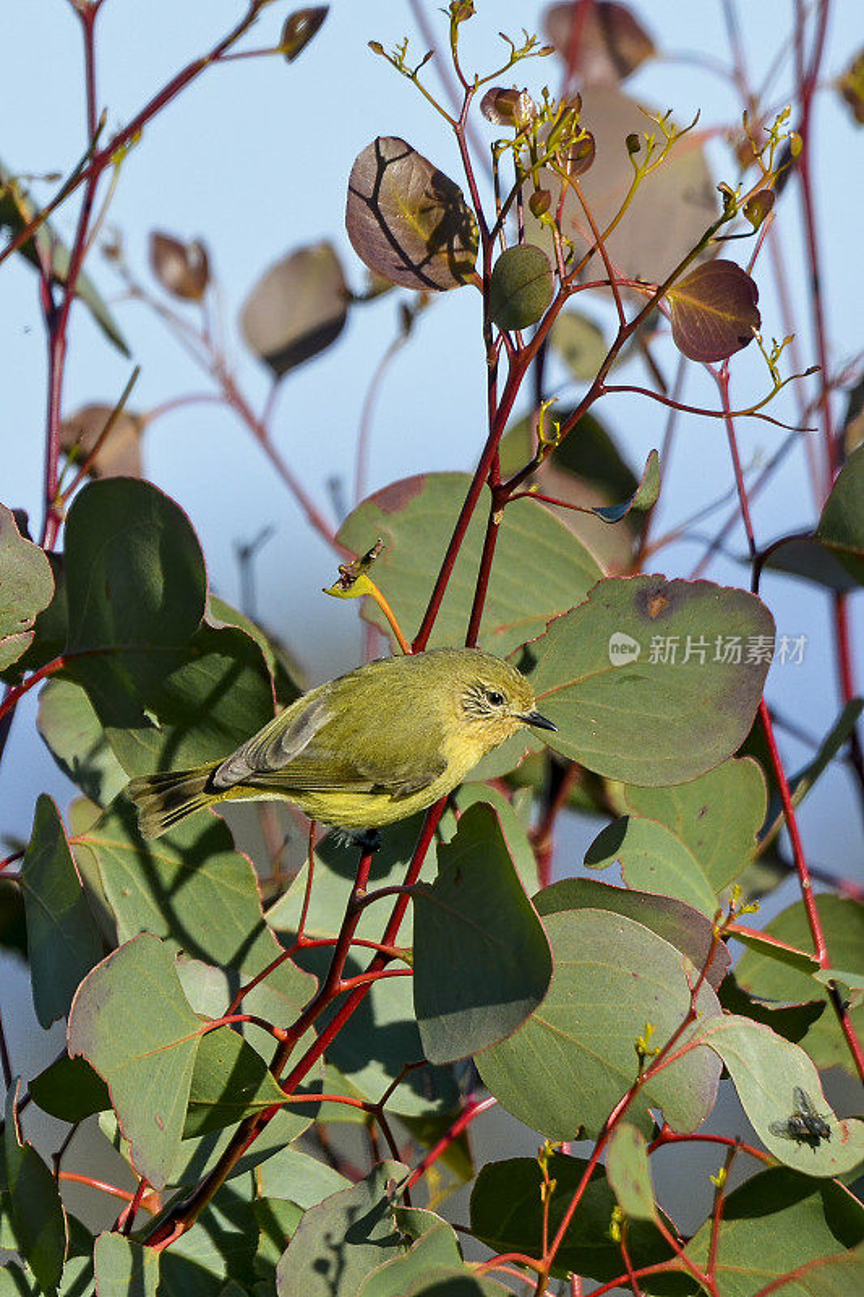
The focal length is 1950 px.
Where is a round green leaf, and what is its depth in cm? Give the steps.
Location: (423, 545)
Edge pixels: (342, 526), (585, 590)
Size in pixels = √((585 − 342)² + (590 − 526)²) = 251 px
Real size ≈ 5.8 cm
Distance from the camera = focal length × real size ÷ size in pixels = 1950 × 5.8 ÷ 251 = 45.1 cm
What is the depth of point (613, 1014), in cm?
37.9
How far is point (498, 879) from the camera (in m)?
0.36
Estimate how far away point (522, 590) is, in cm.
45.3
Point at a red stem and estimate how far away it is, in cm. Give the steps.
Location: (318, 1048)
Edge pixels: (159, 1249), (444, 798)
Size in pixels = √((444 − 159)² + (1249 − 798)²) = 534 px
Real size ≈ 10.4 cm
Distance from the camera = focal length × real size ÷ size in pixels = 1950 × 10.4 ÷ 534 = 38.0 cm
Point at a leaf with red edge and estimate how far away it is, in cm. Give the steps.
Location: (140, 1048)
Edge pixels: (127, 944), (162, 1187)
Size in pixels = √((162 − 127)² + (1187 − 944)²) = 246 px
Real size ≈ 4.6 cm
Distance from the camera = focal length × real size ÷ size in pixels = 1950 × 4.6 ÷ 246 = 36.5 cm
